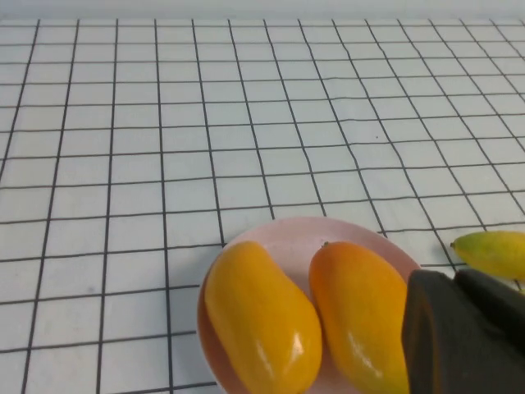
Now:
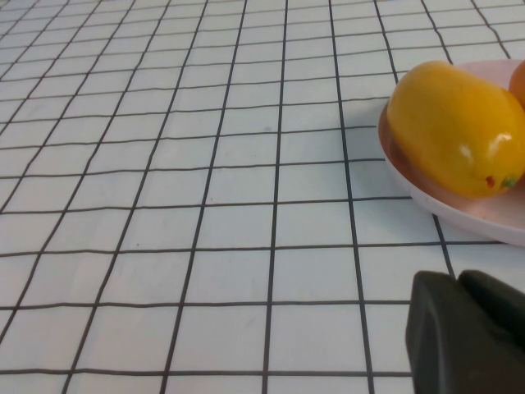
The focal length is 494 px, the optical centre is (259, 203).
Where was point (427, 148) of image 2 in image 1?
[236, 355]
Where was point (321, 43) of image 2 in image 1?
[148, 161]
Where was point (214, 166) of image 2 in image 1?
[33, 346]
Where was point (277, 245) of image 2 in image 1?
out of view
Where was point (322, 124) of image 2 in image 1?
[148, 281]
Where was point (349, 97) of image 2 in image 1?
[174, 243]
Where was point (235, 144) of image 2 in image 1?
[56, 313]
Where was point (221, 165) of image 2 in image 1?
[40, 344]
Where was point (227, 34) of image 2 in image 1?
[47, 137]
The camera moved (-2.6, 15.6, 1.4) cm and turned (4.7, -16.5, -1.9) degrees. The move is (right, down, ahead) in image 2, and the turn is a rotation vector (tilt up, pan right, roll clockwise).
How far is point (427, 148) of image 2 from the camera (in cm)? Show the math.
Same point in image 1: (236, 355)
Lens distortion: small
Corrected for the turn = (236, 355) rotated by (-4.7, 16.5, 1.9) degrees = (376, 407)
Shift in y = 407 - 148 = 259 px
Pixels from centre = 407 - 203 = 204 px
Depth = (focal length * move down - pixels from centre * move ahead) / shift = (494 * 15.6 - 204 * 1.4) / 259 = (7706.4 - 285.6) / 259 = 7420.8 / 259 = 28.7 cm
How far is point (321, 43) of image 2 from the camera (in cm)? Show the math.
Same point in image 1: (148, 161)
Lens distortion: small
Corrected for the turn = (148, 161) rotated by (-4.7, 16.5, 1.9) degrees = (293, 201)
Shift in y = 201 - 43 = 158 px
Pixels from centre = 201 - 203 = -2 px
Depth = (focal length * move down - pixels from centre * move ahead) / shift = (494 * 15.6 - (-2) * 1.4) / 158 = (7706.4 - (-2.8)) / 158 = 7709.2 / 158 = 48.8 cm
